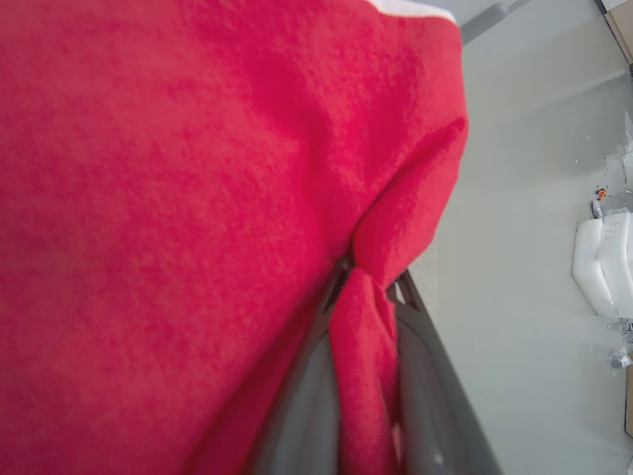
the depth at the spot at [603, 354], in feet? 4.9 ft
Estimate how far from the lens the spot at [600, 394] is. (in feet) 4.7 ft
Check: the spot at [601, 266] nearer than 9 ft to camera? Yes or no? Yes
Please report the distance between the lens and the spot at [604, 284]. (in feet) 4.4 ft
Give me the range from the camera to the spot at [575, 443]. (in feet) 4.0 ft
I need the actual distance from the spot at [575, 443] to the spot at [600, 394], not the on-screen one. (in feet) 1.2 ft
How far into the scene is the spot at [581, 357], counting from the camera, in feet? 4.3 ft
The spot at [580, 315] — depth, in feet? 4.5 ft
